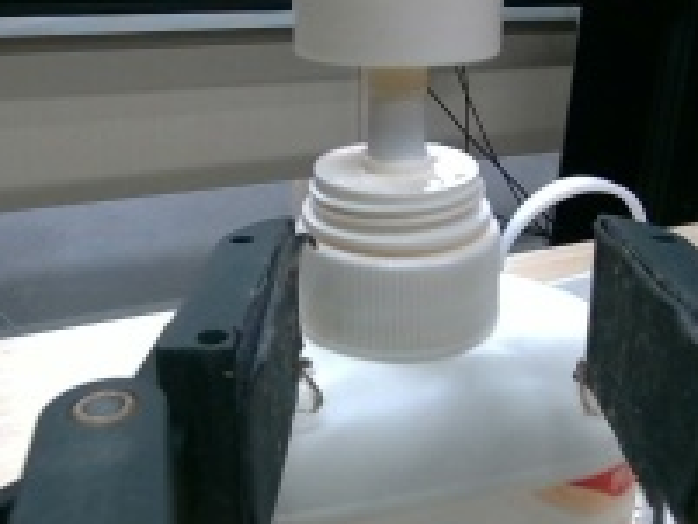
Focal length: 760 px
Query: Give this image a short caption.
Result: White pump bottle between dark gripper jaws
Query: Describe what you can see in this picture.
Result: The two dark jaws of your gripper are on either side of a white pump bottle with a ribbed collar, standing on a light wooden surface.
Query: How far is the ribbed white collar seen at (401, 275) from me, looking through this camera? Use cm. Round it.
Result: 12 cm
